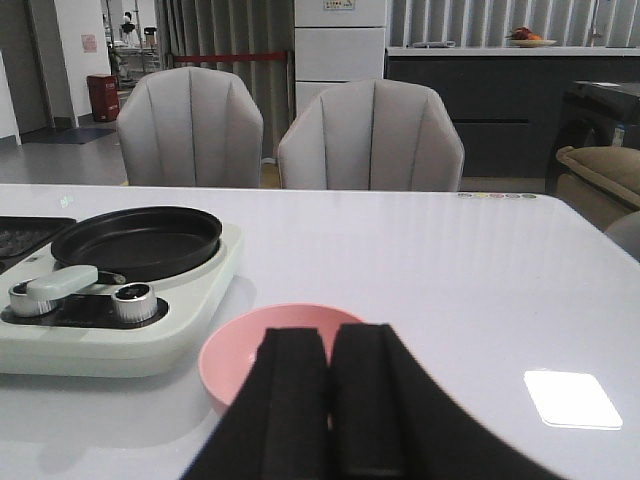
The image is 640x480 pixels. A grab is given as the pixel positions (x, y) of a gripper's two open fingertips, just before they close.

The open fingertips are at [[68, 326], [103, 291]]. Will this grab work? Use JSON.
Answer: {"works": false, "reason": "misses"}

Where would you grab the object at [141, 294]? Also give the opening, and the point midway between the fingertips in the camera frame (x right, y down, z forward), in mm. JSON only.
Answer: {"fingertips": [[98, 316], [170, 302]], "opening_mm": 54, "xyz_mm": [-145, 64, 394]}

